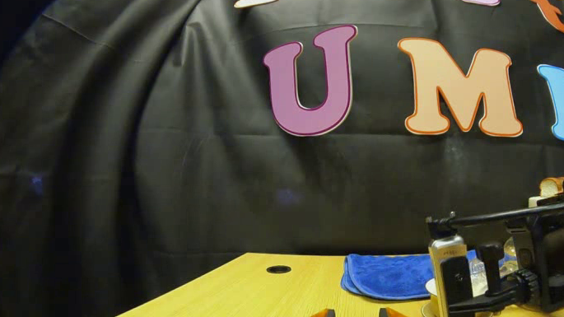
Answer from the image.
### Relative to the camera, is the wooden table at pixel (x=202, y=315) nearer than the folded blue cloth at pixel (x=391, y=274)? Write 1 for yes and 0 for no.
1

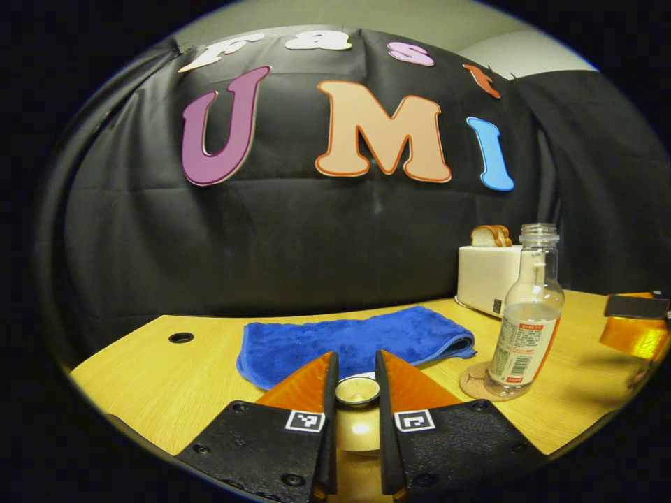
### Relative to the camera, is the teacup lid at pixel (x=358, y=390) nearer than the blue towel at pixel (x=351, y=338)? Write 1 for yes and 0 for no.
1

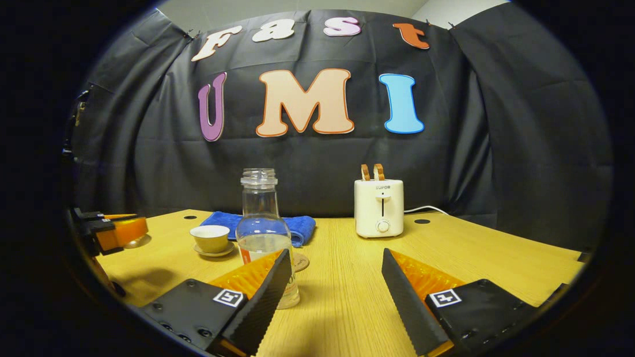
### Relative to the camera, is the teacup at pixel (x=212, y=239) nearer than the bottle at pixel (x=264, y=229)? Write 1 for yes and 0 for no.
0

